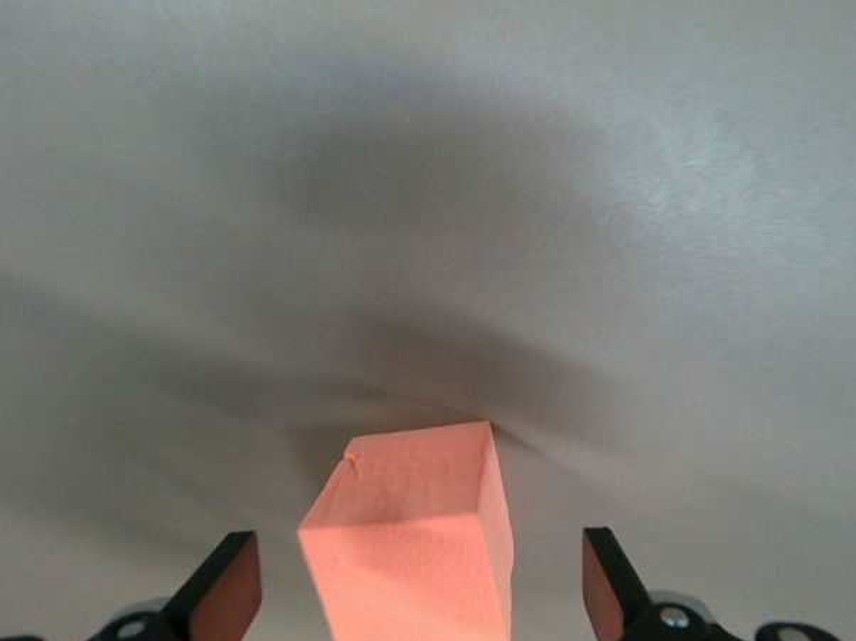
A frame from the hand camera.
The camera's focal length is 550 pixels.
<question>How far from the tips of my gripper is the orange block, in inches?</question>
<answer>0.3 inches</answer>
